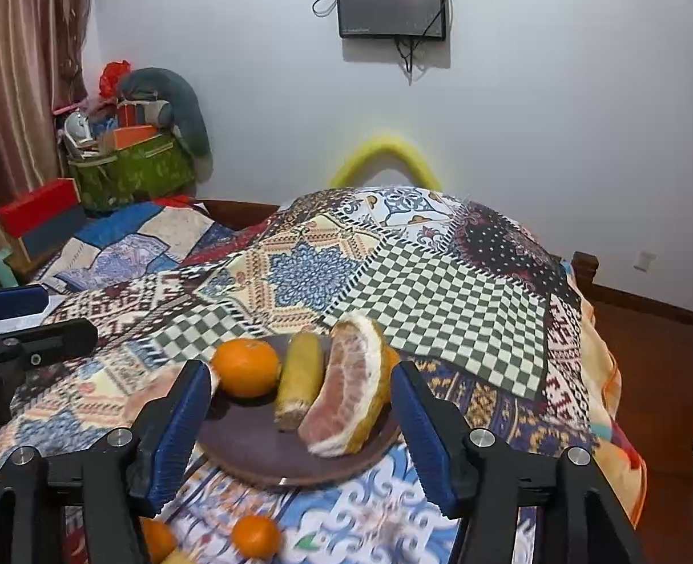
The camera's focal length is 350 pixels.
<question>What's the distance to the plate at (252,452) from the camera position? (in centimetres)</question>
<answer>About 24.7 centimeters from the camera.</answer>
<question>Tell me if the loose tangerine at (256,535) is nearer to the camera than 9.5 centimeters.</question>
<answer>nope</answer>
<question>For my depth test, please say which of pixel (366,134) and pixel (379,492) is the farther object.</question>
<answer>Pixel (366,134) sits farther back.</answer>
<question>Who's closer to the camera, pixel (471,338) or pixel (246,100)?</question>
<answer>The nearer one is pixel (471,338).</answer>
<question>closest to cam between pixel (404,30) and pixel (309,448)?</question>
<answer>Pixel (309,448) is closer to the camera.</answer>
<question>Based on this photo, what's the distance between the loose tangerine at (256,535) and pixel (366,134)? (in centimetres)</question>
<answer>roughly 139.3 centimeters</answer>
